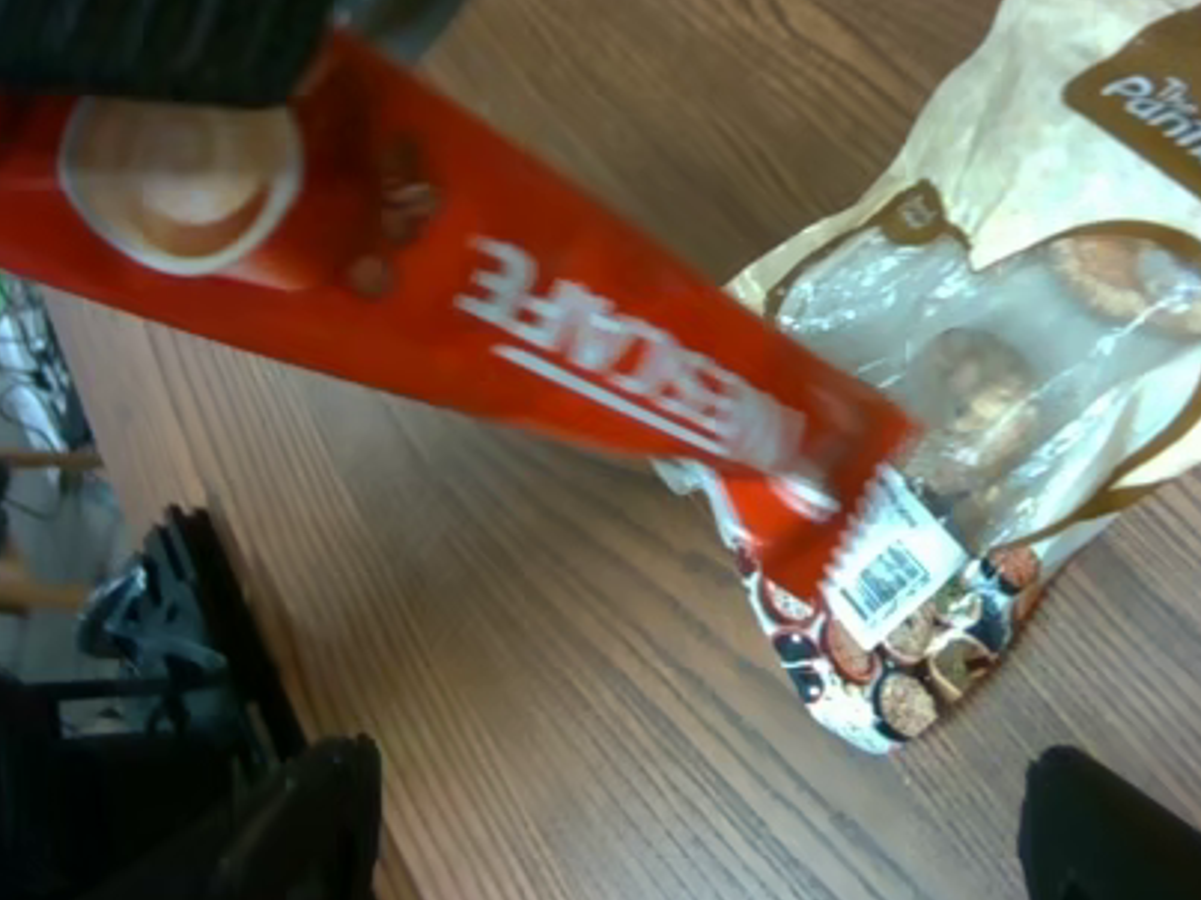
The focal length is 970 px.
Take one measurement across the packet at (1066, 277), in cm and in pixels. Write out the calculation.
Physical span ~ 13.5 cm
Edges: (934, 97), (1200, 460)
Span in pixels = sqrt((1200 - 934)**2 + (460 - 97)**2) = 450 px
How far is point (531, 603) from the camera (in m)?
0.367
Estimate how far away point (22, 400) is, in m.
2.597
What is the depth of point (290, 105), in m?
0.077
